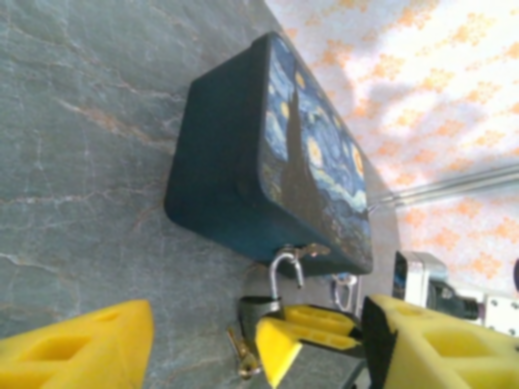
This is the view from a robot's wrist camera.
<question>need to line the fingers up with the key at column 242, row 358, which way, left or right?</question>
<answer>left</answer>
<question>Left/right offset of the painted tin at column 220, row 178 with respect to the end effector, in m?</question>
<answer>left: 0.022</answer>
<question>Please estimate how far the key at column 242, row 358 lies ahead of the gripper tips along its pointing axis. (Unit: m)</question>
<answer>0.078</answer>
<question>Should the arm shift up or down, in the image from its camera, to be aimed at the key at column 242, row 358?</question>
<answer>down</answer>
